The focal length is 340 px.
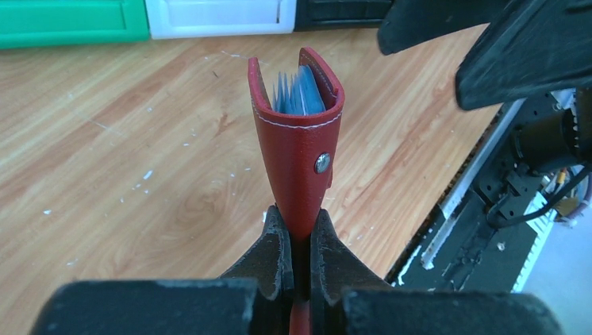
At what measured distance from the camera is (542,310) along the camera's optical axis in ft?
0.105

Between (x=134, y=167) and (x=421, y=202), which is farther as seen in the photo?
(x=421, y=202)

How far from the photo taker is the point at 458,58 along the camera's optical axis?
414 mm

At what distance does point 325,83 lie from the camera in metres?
0.104

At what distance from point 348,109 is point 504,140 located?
203 millimetres

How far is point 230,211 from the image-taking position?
28.5cm

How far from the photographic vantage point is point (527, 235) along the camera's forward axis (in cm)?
38.0

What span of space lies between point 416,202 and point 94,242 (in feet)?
0.938

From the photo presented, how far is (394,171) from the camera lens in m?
0.347

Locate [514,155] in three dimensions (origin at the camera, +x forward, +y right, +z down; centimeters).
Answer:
(39.2, 25.7, -1.4)

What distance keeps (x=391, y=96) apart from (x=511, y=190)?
175 millimetres

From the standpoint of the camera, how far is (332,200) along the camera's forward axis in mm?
317

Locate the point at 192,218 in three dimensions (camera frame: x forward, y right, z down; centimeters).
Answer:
(27.4, -8.2, 4.1)

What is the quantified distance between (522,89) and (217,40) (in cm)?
27.3

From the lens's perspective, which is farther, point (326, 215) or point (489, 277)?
point (489, 277)

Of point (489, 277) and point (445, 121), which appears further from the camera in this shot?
point (445, 121)

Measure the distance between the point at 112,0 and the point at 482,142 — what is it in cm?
39.6

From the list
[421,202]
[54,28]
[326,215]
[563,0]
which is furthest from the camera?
[421,202]

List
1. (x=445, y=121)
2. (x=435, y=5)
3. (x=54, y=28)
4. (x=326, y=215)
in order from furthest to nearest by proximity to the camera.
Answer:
(x=445, y=121)
(x=54, y=28)
(x=435, y=5)
(x=326, y=215)

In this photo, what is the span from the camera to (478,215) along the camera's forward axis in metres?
0.370

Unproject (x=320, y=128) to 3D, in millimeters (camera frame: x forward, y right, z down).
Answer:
(92, 7, -10)

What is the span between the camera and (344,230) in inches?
12.36

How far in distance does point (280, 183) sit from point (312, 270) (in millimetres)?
30
